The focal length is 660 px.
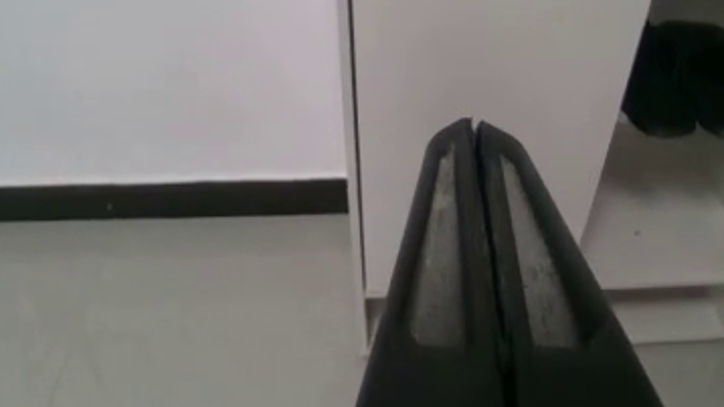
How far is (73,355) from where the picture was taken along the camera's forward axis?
0.886 metres

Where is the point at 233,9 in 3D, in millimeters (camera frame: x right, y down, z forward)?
(-150, -231, 791)

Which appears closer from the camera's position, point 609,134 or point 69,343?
point 609,134

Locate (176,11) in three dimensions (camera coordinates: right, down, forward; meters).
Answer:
(-0.216, -0.227, 0.793)

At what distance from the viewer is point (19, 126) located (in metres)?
0.916

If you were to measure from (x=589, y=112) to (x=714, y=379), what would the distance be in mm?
474

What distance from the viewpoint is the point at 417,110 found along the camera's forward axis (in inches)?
21.94

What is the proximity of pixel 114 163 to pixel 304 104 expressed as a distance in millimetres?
289

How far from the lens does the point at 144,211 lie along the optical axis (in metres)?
1.017

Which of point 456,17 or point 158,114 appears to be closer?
point 456,17

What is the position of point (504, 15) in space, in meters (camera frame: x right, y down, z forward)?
(0.109, -0.145, 0.496)

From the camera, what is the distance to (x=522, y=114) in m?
0.567

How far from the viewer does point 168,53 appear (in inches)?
32.86

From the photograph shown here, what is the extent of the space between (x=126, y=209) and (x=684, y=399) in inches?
31.91

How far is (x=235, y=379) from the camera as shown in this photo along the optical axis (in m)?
0.851

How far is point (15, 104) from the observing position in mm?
892

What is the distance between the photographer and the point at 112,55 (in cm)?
83.8

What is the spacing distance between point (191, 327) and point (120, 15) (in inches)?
15.80

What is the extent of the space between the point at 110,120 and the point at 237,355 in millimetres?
352

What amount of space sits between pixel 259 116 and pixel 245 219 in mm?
190

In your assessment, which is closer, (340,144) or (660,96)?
(660,96)
